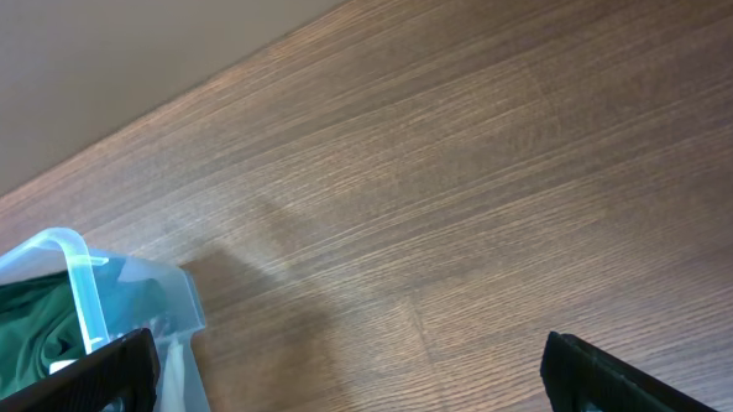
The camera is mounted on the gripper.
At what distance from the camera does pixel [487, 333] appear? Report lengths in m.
0.313
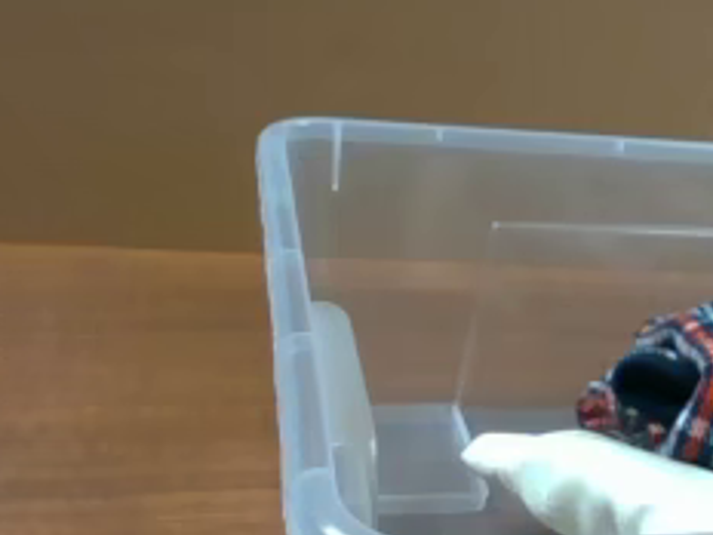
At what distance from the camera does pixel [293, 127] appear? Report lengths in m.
0.392
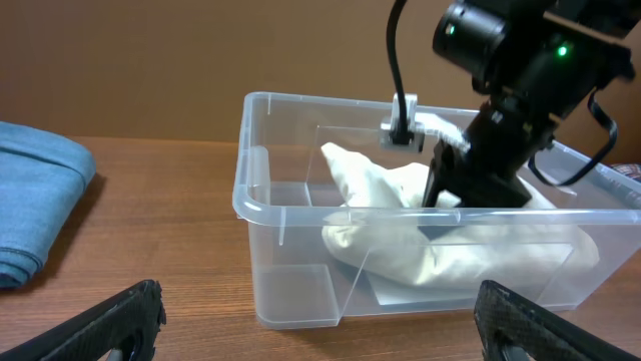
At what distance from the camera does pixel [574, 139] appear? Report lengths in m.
0.746
